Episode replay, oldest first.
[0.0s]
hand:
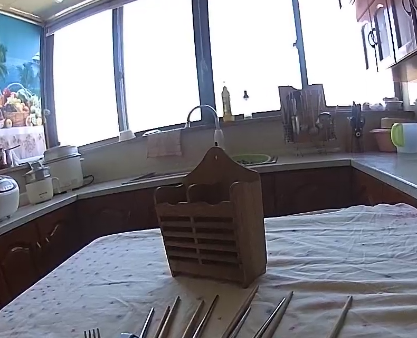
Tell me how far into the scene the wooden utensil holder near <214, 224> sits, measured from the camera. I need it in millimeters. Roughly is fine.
Around 419 millimeters.
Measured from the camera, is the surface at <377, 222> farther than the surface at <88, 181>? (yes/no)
No.
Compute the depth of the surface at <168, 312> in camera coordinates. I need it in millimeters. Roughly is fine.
Around 361 millimeters.
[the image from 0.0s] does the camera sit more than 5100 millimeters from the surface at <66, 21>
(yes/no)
No.
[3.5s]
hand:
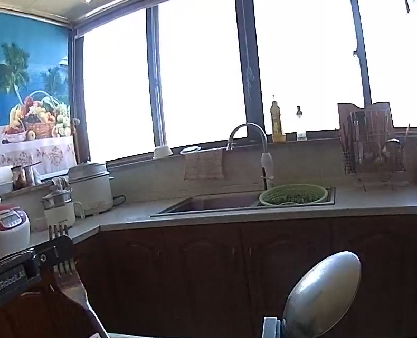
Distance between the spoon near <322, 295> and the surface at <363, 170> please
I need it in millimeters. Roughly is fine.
Around 1448 millimeters.
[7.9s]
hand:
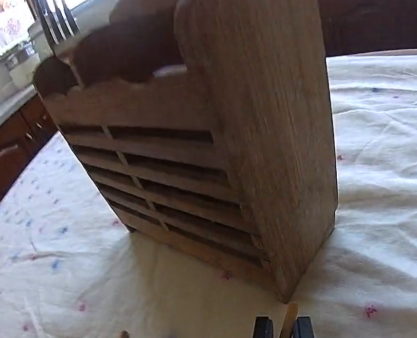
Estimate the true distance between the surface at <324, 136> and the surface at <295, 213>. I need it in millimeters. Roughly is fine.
Around 37 millimeters.
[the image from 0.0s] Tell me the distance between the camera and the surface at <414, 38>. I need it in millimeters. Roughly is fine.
Around 1038 millimeters.
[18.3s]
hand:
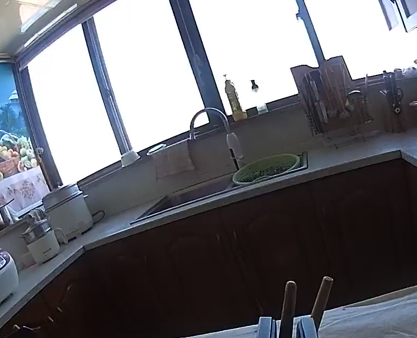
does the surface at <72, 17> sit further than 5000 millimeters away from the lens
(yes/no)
No.
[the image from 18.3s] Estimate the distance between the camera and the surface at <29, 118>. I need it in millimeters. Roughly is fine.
Around 2227 millimeters.
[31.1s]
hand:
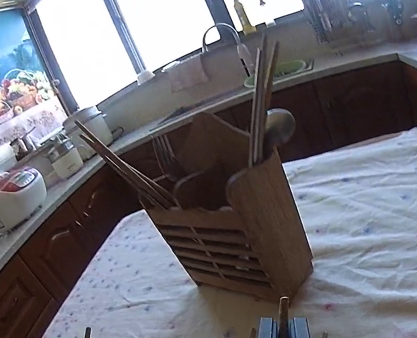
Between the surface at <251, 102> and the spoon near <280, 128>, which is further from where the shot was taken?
The surface at <251, 102>.
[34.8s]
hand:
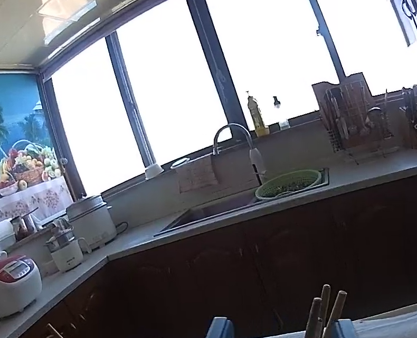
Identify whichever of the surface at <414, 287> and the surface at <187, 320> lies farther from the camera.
The surface at <187, 320>.
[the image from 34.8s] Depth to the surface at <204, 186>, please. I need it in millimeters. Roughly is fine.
Around 1849 millimeters.
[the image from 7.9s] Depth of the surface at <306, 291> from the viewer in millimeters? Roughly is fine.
Around 143 millimeters.
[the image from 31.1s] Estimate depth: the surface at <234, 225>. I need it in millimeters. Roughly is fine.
Around 262 millimeters.
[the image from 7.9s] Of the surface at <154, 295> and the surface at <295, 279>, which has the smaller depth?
The surface at <295, 279>.
